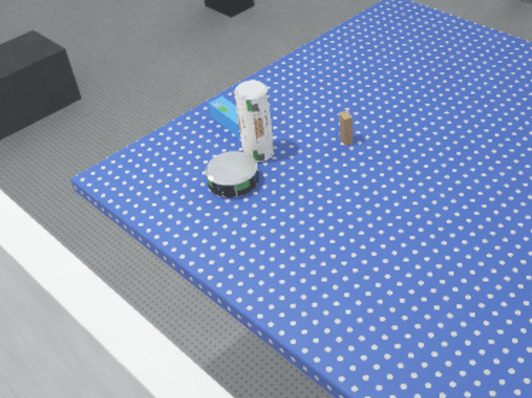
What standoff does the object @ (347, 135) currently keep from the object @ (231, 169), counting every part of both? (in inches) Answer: 6.4 inches
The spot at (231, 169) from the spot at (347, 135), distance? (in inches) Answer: 8.4 inches
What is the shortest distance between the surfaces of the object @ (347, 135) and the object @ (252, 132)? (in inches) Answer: 4.7 inches
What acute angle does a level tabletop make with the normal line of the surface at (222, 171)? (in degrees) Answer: 90 deg
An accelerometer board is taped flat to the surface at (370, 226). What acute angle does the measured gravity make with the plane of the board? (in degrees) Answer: 90 deg
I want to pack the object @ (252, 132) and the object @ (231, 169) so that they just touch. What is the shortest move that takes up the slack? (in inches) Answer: 0.5 inches
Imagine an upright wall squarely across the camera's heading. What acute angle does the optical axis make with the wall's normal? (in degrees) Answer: 41 deg
